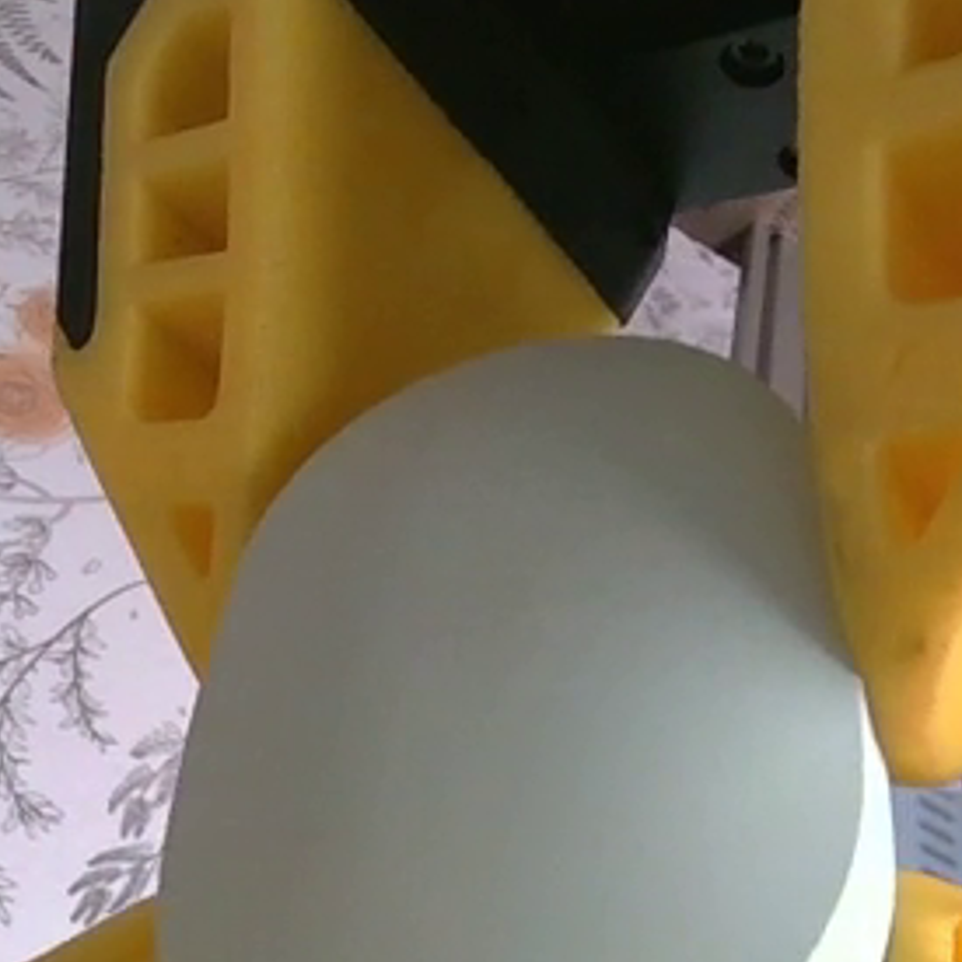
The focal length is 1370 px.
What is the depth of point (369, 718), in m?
0.08
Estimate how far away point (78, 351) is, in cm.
11.4
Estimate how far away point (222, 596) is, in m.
0.10
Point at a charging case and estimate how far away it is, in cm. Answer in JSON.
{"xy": [522, 816], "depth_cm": 7.2}
